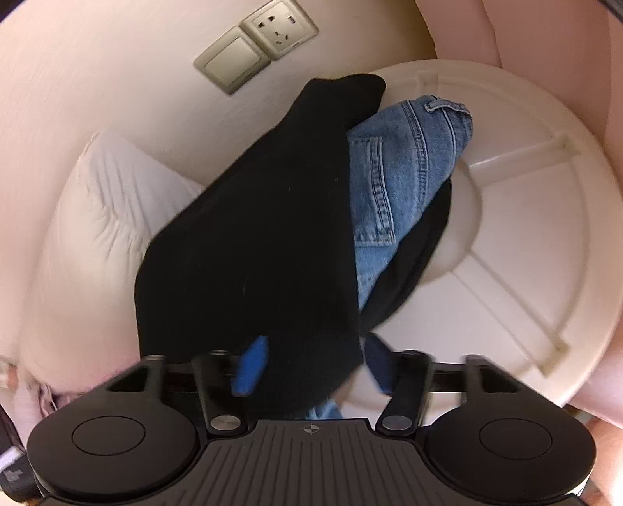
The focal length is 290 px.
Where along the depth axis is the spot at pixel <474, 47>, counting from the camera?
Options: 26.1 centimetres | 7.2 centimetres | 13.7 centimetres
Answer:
26.1 centimetres
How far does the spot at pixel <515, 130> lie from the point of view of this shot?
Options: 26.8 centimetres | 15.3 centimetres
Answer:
26.8 centimetres
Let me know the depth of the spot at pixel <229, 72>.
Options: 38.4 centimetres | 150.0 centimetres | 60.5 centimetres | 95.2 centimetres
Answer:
38.4 centimetres
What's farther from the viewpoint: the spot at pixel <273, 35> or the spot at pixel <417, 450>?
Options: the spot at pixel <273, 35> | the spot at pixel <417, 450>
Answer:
the spot at pixel <273, 35>
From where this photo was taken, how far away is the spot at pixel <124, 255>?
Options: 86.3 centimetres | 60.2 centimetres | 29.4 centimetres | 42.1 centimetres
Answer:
42.1 centimetres
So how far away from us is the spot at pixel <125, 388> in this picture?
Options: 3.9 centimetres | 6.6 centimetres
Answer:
6.6 centimetres
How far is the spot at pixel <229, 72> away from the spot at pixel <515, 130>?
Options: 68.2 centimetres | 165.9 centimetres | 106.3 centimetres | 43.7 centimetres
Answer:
43.7 centimetres
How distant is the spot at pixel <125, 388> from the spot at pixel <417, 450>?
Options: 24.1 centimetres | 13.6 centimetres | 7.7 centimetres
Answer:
7.7 centimetres
